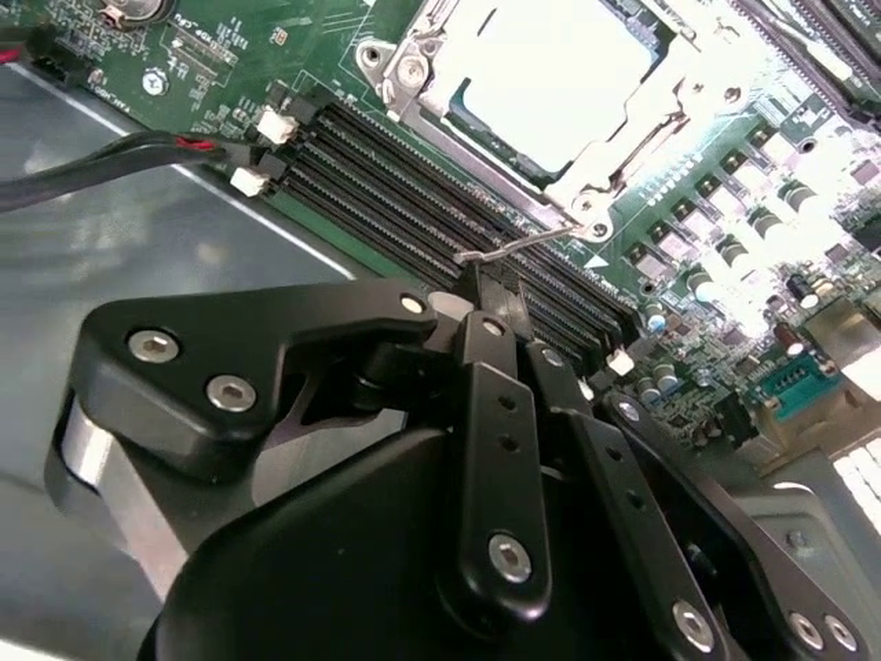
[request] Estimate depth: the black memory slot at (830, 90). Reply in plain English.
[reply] The camera is 159 mm from the black memory slot at (830, 90).
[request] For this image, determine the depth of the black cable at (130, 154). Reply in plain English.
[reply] 133 mm, roughly.
